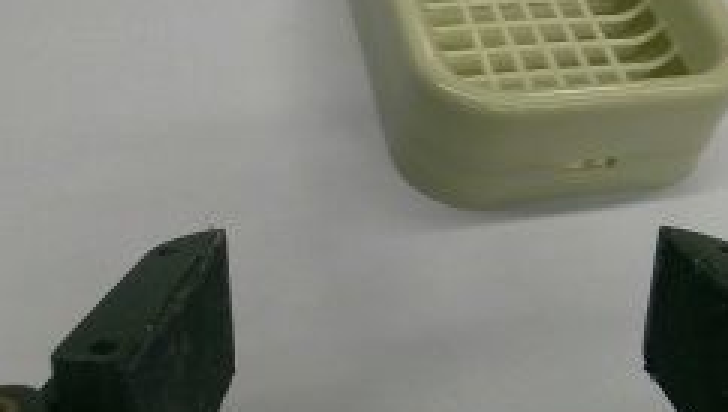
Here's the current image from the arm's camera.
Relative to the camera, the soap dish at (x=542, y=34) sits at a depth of 181 millimeters.
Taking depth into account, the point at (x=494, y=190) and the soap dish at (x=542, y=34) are 52 millimeters apart.
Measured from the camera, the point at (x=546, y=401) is 136 millimeters away.
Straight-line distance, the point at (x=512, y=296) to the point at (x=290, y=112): 77 millimeters.
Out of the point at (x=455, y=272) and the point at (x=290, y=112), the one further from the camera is the point at (x=290, y=112).
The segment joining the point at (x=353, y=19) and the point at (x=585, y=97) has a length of 85 millimeters.
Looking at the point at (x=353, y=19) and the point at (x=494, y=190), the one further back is the point at (x=353, y=19).
